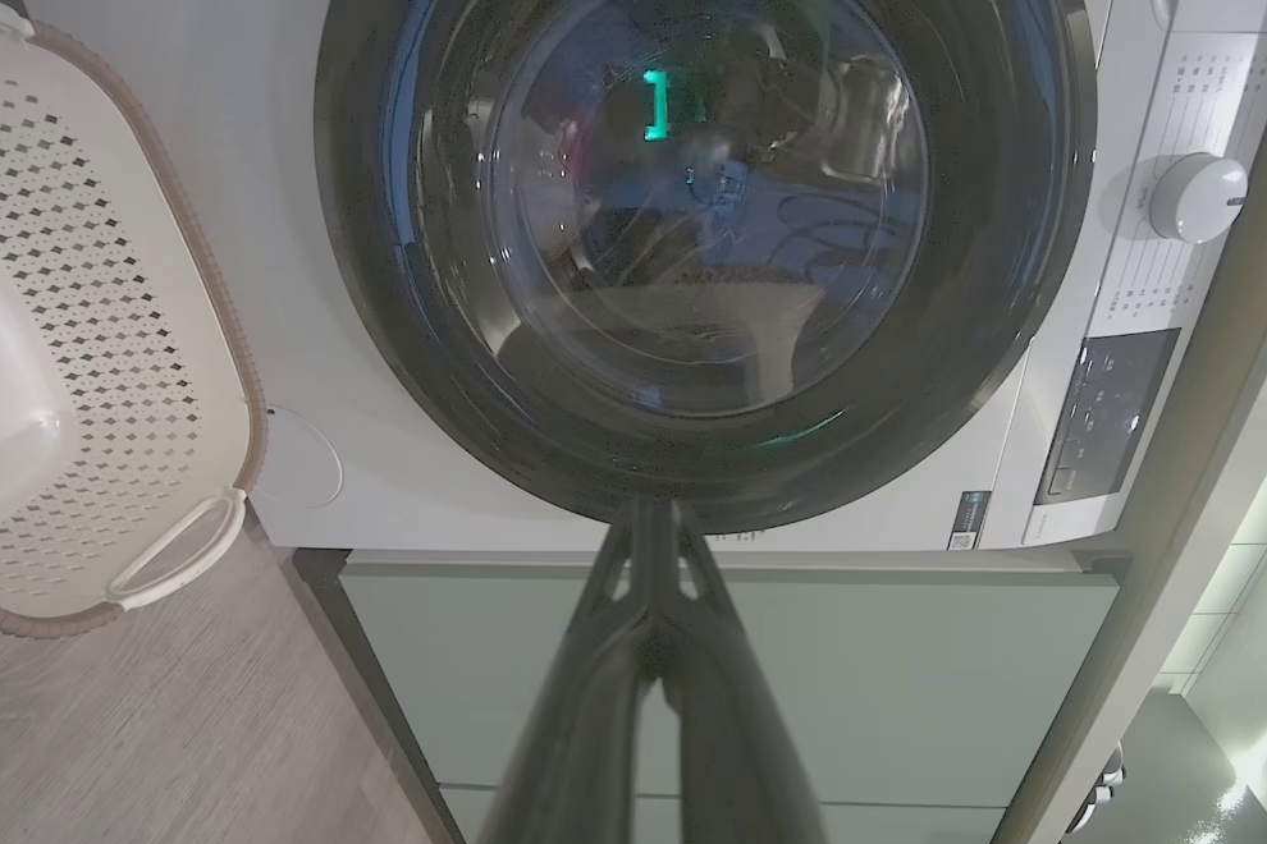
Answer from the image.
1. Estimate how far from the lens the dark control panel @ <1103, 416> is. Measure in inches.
Approximately 19.7 inches.
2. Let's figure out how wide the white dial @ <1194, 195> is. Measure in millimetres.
Approximately 56 millimetres.
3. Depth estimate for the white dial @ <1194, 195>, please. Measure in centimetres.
Approximately 39.5 centimetres.
